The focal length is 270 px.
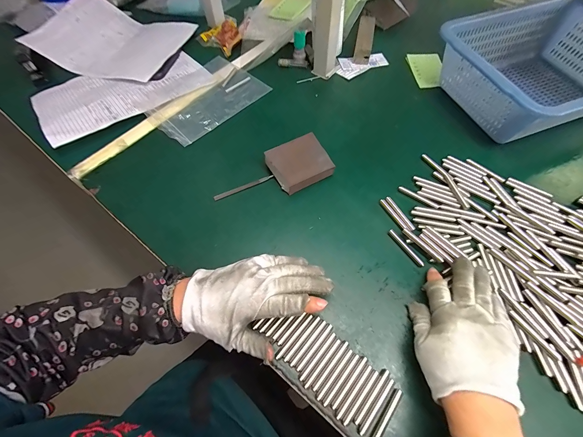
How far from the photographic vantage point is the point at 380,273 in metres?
0.337

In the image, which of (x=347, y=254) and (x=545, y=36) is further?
(x=545, y=36)

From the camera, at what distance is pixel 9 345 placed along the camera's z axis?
0.786 ft

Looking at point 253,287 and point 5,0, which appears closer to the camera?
point 253,287

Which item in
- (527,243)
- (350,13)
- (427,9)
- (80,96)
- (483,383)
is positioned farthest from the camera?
(427,9)

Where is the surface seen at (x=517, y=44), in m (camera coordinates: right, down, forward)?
(0.427, -0.330, 0.514)

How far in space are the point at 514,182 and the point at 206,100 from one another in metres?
0.519

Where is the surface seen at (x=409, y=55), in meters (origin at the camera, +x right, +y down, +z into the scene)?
(0.241, -0.331, 0.552)

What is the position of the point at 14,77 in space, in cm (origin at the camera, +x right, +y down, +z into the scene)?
(-79.7, -40.5, 78.0)

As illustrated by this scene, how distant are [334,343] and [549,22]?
0.688 m

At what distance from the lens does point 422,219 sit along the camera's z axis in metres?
0.365

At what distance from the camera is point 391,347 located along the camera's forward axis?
296mm

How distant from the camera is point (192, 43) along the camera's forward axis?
1.947 feet

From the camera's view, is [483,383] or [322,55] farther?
[322,55]

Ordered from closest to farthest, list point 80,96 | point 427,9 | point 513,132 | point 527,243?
point 527,243 < point 513,132 < point 80,96 < point 427,9

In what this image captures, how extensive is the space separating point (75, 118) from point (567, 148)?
2.834ft

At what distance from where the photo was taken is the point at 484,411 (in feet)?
0.694

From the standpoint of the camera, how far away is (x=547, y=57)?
1.774 ft

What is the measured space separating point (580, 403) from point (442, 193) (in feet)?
0.847

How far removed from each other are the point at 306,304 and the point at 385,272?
0.405ft

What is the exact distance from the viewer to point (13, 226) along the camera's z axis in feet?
4.915

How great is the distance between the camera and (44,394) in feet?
0.842

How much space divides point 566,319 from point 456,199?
17.7 cm
